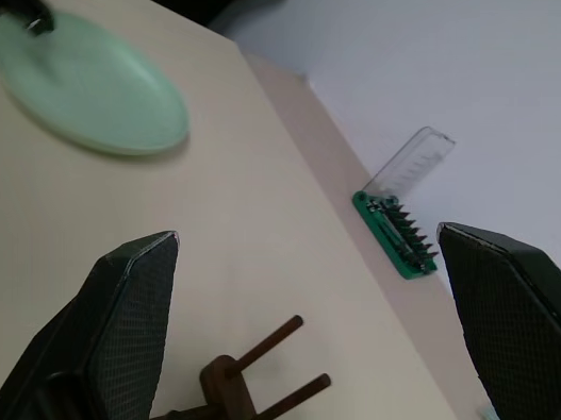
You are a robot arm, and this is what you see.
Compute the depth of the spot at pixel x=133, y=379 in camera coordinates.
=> Roughly 7.1 centimetres.
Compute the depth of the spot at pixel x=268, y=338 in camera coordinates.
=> Roughly 26.0 centimetres.
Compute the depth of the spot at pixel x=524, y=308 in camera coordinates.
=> Roughly 7.0 centimetres.
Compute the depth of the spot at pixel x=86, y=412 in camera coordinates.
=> Roughly 5.9 centimetres.
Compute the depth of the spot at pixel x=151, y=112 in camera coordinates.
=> Roughly 45.4 centimetres.
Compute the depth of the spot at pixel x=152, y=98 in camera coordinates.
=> Roughly 47.5 centimetres.
